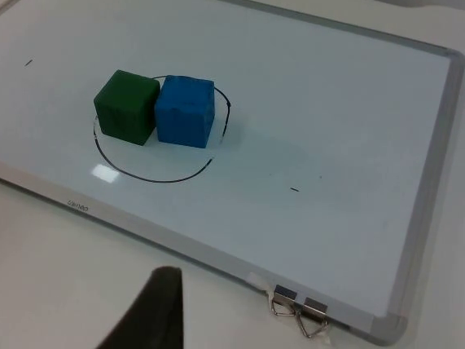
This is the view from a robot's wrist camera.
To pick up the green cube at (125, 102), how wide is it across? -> 60 millimeters
